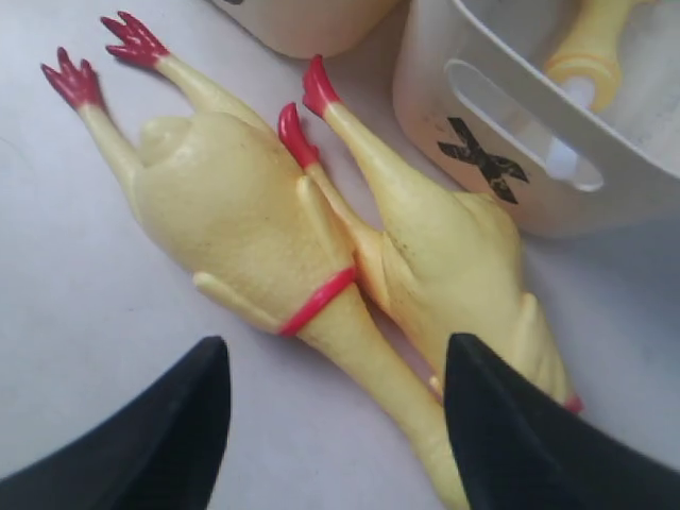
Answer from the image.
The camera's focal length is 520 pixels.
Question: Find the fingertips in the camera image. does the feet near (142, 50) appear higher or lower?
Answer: The feet near (142, 50) is higher in the camera image.

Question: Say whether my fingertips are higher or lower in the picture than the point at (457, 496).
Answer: In the picture, the fingertips appear higher than the point at (457, 496).

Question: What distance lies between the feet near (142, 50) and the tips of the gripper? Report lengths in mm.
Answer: Distance is 291 millimeters.

